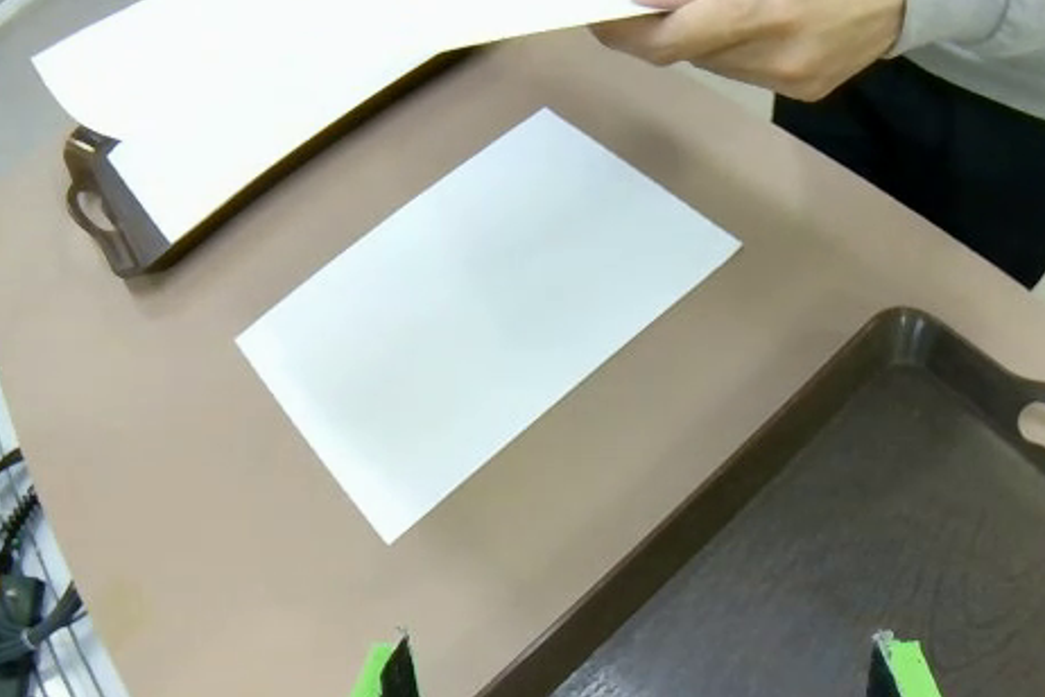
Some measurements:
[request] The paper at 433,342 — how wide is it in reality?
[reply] 26.3cm
